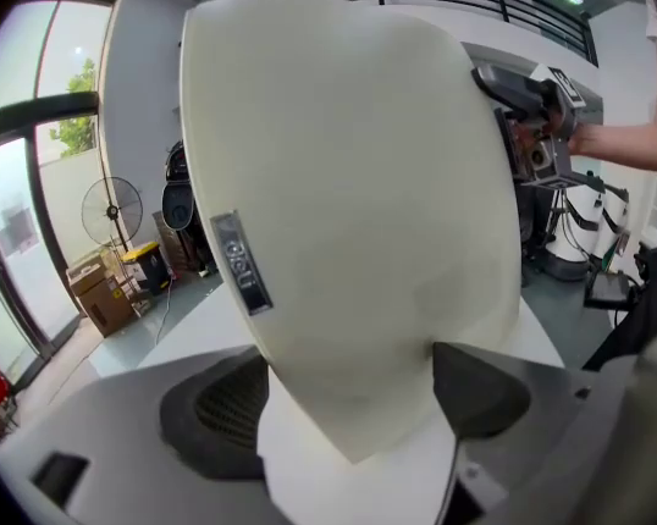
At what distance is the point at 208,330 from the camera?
0.888 ft

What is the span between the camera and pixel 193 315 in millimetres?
306

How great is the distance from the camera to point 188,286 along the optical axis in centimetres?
188.9

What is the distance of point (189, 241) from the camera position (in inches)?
82.66

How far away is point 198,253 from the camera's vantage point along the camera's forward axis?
7.320 feet
